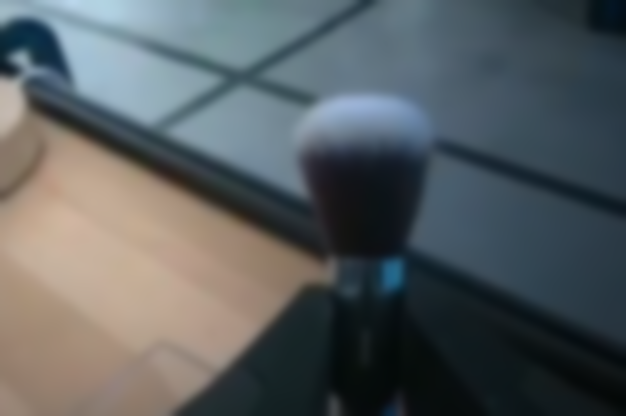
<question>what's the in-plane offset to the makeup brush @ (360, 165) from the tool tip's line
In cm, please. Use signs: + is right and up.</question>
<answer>[-0.2, 3.2]</answer>
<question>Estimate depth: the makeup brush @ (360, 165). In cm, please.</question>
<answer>8.9</answer>
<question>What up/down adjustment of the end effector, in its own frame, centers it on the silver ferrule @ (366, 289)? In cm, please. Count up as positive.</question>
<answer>1.3</answer>
